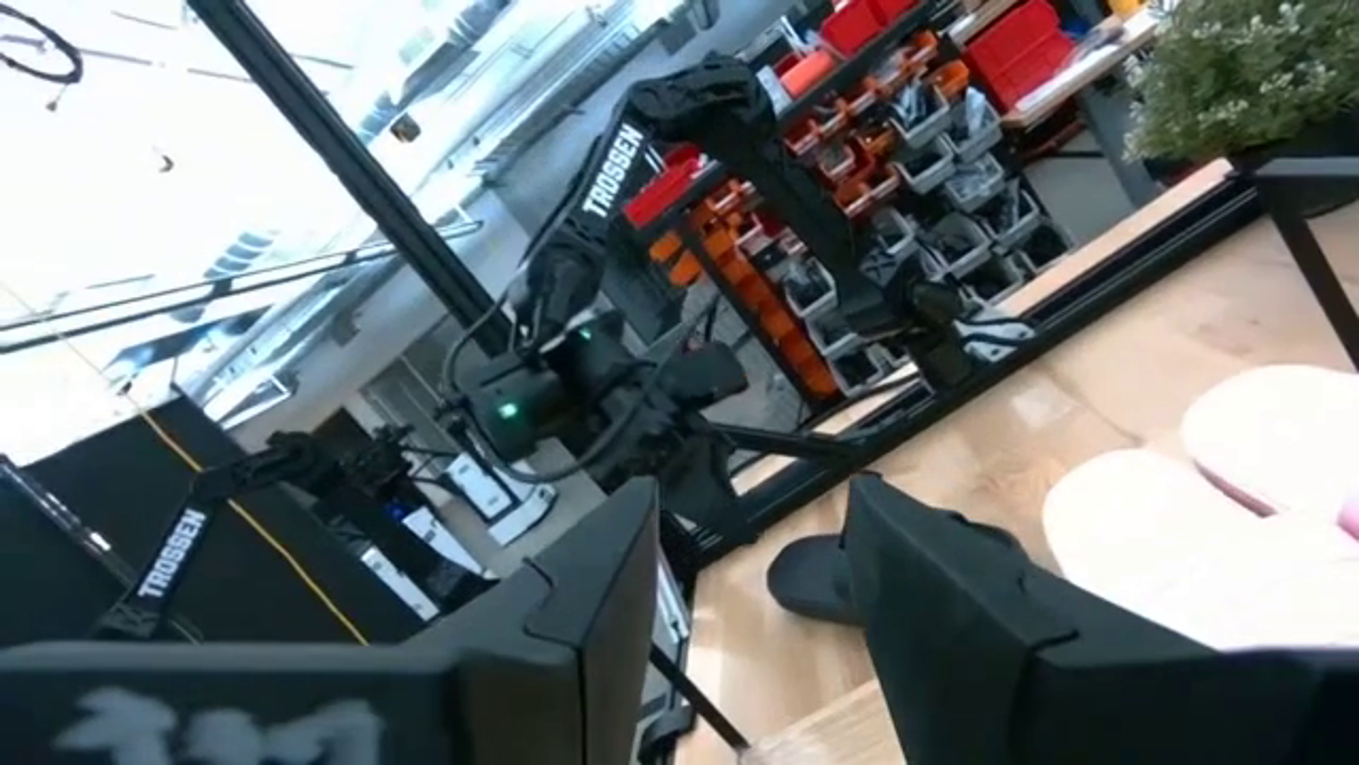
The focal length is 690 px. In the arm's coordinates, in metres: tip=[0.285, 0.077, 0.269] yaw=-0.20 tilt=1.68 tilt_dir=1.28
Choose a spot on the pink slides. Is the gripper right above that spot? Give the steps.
Pink slides: pixel (1243, 500)
Going straight down, the gripper lands: below the image
Gap right in the image ≈ 0.145 m
Gap up in the image ≈ 0.195 m
Image right, in the arm's axes = (cos(yaw), sin(yaw)) = (cos(-0.20), sin(-0.20)) = (0.980, -0.199)
Image up, in the arm's axes = (-sin(yaw), cos(yaw)) = (0.199, 0.980)
Move = gap right × image right + gap up × image up = 0.145 × (0.980, -0.199) + 0.195 × (0.199, 0.980) = (0.181, 0.162) m
Goal = tip + move = (0.285, 0.077) + (0.181, 0.162) = (0.466, 0.239) m
Distance to move = √(0.181² + 0.162²) = 0.243 m
Lined up (within 0.02 m)? 0.243 ≥ 0.02, so no
